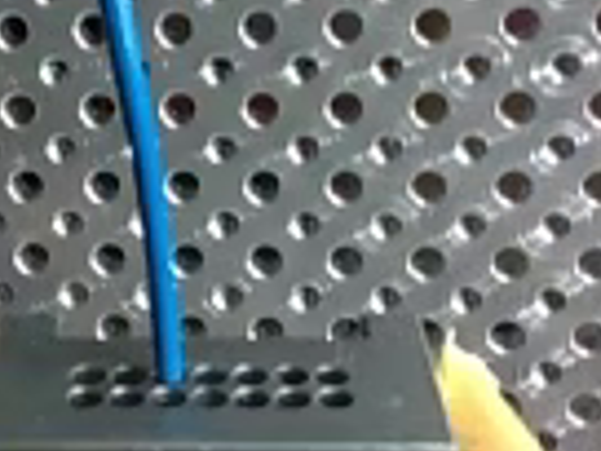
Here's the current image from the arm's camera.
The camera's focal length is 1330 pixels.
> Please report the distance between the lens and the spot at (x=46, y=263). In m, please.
I'd estimate 0.34 m.
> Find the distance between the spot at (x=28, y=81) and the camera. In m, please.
Estimated at 0.32 m.
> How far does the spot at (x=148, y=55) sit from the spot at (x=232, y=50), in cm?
I'd say 2 cm.
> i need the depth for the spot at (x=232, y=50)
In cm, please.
31 cm from the camera.
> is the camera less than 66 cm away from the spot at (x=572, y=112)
yep
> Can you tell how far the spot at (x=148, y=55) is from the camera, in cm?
Depth: 32 cm.
